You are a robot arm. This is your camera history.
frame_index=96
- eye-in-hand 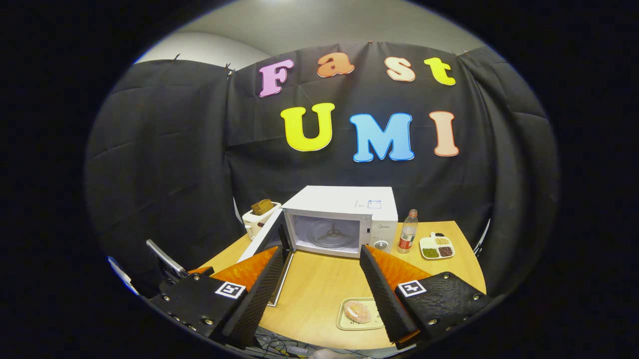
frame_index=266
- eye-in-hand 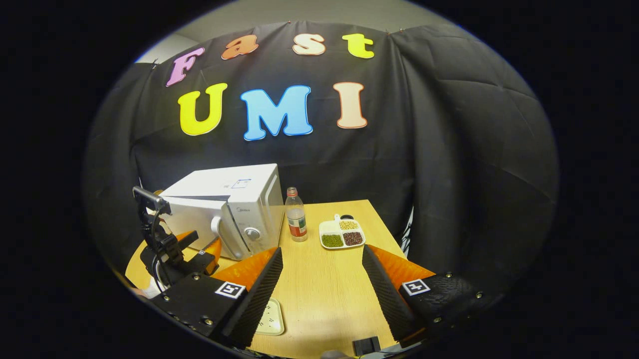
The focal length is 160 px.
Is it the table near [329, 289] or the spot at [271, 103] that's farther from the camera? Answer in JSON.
{"value": "spot at [271, 103]"}
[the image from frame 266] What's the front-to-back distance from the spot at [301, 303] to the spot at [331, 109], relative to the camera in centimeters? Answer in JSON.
{"value_cm": 42.8}
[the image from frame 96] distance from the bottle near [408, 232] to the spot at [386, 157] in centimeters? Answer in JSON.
{"value_cm": 47.4}
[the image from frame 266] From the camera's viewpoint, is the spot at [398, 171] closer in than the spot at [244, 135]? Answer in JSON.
{"value": false}
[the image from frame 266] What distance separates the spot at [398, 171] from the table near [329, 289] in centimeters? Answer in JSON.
{"value_cm": 75.2}
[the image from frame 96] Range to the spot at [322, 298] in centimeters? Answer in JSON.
{"value_cm": 37.3}
